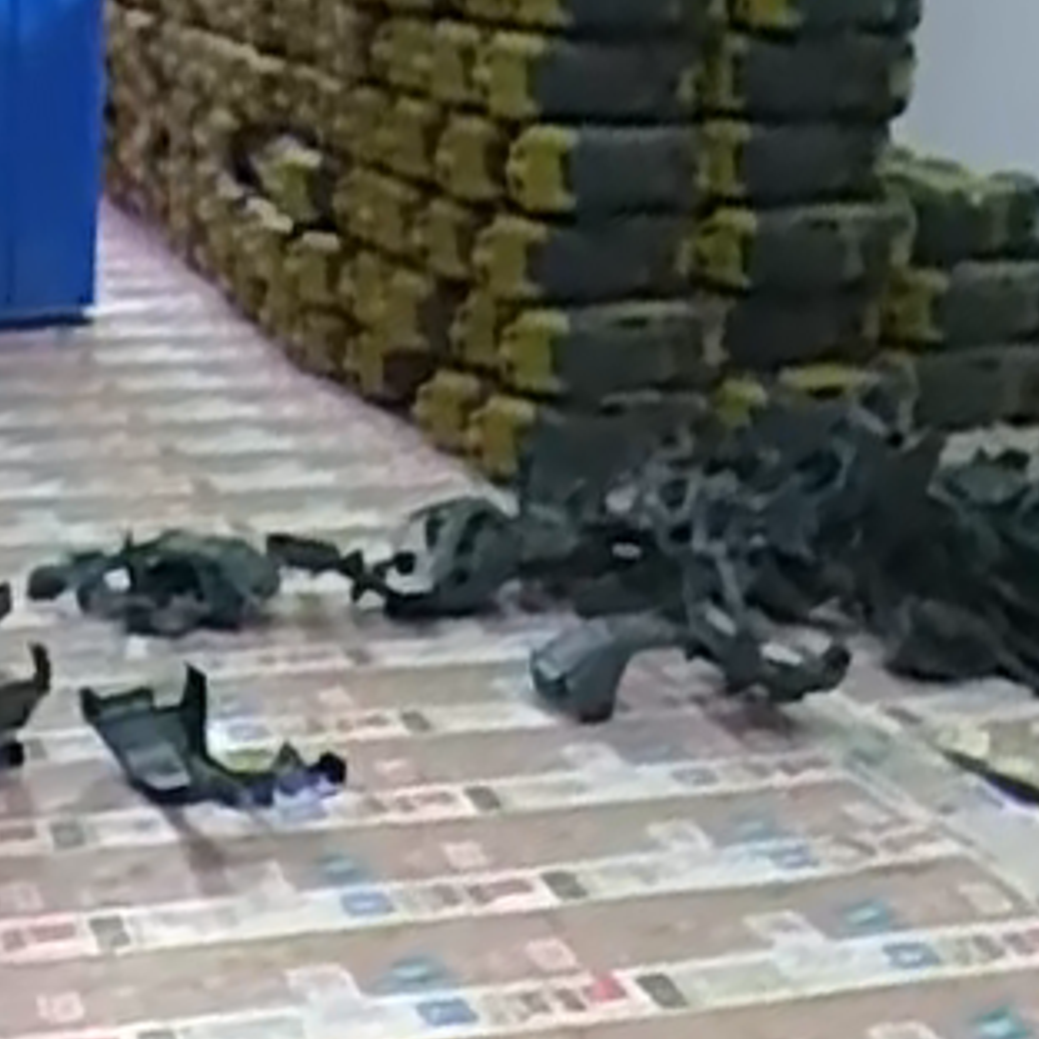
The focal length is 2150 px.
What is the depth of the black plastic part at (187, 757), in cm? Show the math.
Opposite edges: (111, 756), (342, 757)
True size ≈ 10.5 cm
Size in the image = √((342 - 111)² + (757 - 756)²) = 231 px
Distance from the camera = focal length × true size / size in the image = 2150 × 10.5 / 231 = 97.7 cm
